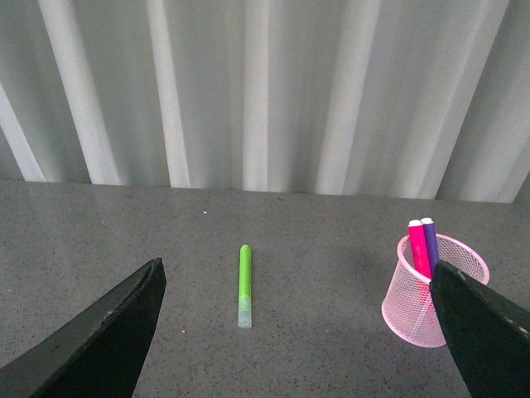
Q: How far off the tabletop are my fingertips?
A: The drop is 25.5 centimeters.
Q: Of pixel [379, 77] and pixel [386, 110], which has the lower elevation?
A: It's pixel [386, 110].
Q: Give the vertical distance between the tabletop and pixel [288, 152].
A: It's 8.2 centimeters up.
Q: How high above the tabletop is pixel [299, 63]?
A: It's 24.0 centimeters up.
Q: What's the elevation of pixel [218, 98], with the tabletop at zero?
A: It's 17.1 centimeters up.
